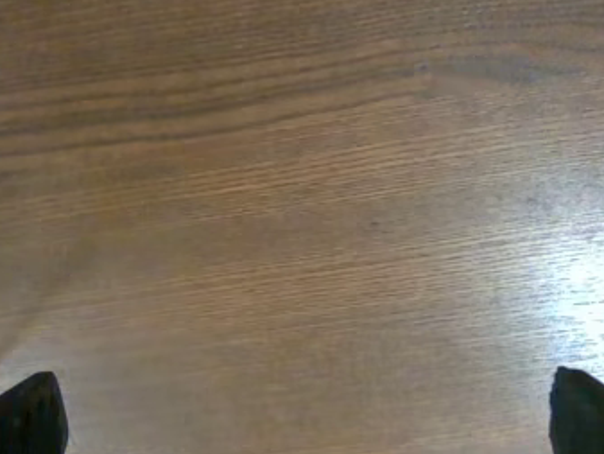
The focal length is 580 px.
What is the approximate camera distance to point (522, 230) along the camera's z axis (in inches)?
10.75

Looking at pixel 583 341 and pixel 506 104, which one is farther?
pixel 583 341

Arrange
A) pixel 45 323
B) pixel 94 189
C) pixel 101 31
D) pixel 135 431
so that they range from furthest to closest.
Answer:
pixel 135 431, pixel 45 323, pixel 94 189, pixel 101 31

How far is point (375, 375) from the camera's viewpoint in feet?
0.973

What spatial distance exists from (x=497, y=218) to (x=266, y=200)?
107 millimetres

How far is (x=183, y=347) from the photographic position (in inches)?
11.41

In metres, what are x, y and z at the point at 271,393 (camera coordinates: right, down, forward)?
(-0.016, 0.084, 0.299)

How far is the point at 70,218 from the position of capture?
0.268m

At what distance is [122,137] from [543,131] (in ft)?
0.616

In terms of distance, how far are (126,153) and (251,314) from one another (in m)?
0.096

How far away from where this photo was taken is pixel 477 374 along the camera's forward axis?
0.297 metres

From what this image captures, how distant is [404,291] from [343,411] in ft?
0.237

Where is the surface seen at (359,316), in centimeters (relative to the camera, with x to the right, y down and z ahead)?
(2.8, 4.3, 28.6)

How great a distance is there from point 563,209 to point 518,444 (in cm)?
12.8

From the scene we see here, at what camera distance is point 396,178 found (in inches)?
10.40

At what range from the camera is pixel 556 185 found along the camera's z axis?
0.267 meters

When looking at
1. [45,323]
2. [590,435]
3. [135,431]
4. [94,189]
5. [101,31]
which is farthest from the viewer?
[135,431]

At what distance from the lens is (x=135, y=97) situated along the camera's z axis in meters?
0.251

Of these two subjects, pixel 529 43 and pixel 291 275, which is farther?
pixel 291 275

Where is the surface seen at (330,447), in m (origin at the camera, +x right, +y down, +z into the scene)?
(0.015, 0.114, 0.310)

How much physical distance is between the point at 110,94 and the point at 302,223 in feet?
0.338

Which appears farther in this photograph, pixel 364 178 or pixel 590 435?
pixel 364 178

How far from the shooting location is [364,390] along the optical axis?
11.77 inches
